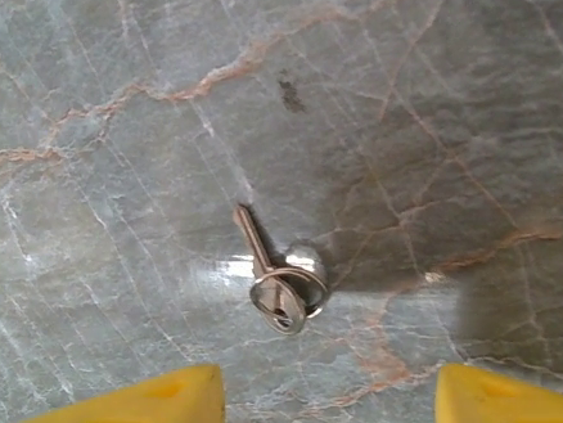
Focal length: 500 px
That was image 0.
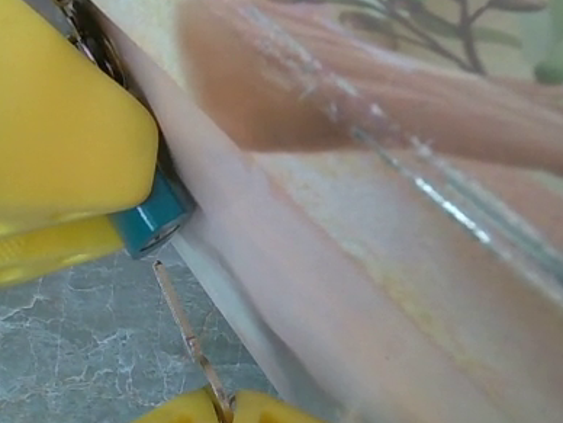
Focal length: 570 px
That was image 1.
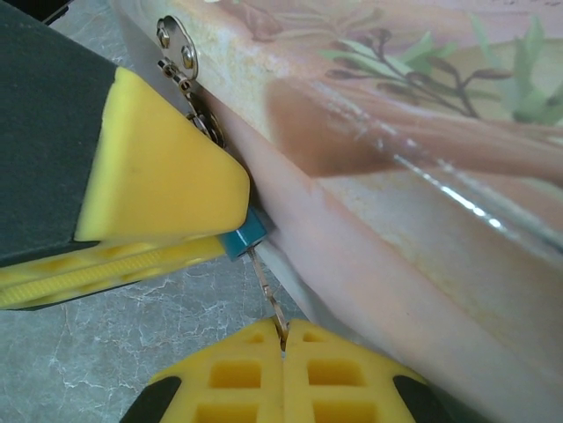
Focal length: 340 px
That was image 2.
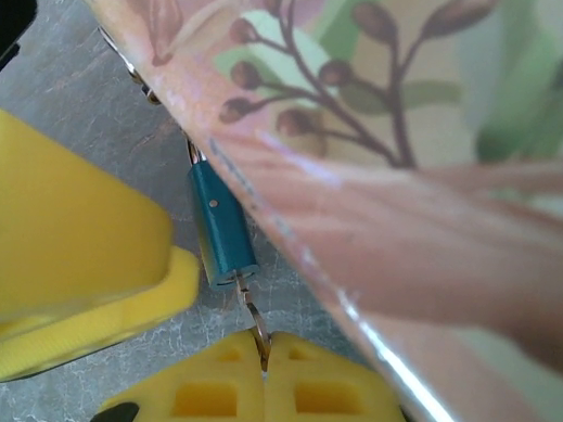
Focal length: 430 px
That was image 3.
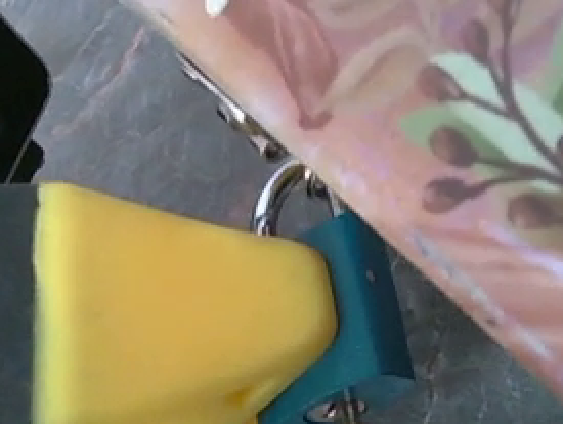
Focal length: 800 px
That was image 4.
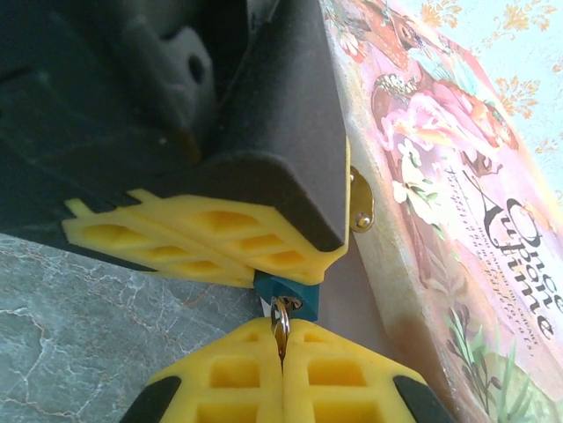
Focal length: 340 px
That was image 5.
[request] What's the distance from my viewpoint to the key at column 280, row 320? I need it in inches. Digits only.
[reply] 3.5
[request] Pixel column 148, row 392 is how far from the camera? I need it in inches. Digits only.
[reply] 2.4
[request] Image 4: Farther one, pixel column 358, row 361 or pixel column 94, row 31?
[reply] pixel column 94, row 31
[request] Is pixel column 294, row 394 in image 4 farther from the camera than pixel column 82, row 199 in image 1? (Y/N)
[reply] Y.
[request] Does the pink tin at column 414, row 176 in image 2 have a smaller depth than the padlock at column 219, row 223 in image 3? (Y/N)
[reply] Y.
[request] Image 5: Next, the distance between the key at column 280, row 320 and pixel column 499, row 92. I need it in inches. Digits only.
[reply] 18.0
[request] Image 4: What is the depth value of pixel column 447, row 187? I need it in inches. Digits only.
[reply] 2.6
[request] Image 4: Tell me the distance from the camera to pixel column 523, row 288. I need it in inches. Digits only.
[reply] 2.3
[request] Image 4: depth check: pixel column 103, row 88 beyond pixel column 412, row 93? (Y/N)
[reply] Y.
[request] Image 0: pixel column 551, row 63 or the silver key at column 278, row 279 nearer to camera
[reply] pixel column 551, row 63
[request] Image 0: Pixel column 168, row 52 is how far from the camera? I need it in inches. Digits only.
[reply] 4.0
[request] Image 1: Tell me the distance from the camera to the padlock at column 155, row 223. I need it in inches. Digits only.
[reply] 3.6
